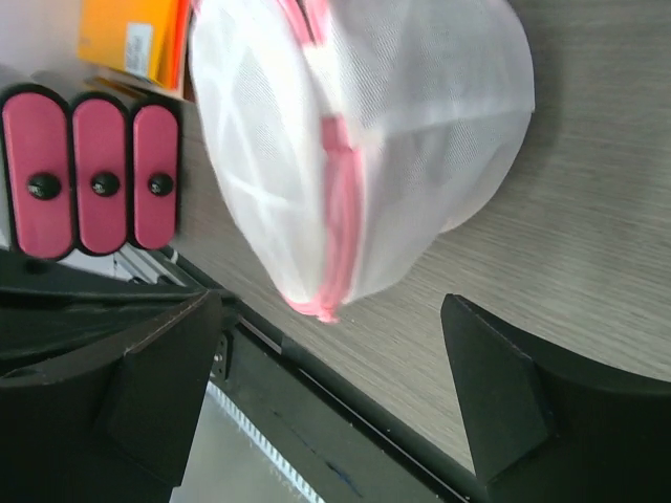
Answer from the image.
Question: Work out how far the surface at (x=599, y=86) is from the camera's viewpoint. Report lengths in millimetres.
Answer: 201

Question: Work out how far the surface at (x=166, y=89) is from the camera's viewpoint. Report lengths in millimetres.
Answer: 448

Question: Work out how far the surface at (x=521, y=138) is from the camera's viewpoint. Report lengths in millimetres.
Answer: 209

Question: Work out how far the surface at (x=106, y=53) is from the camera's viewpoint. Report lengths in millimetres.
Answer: 522

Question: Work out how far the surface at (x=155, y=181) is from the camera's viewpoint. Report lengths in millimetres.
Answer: 490

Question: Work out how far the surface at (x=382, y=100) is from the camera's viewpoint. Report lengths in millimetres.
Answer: 140

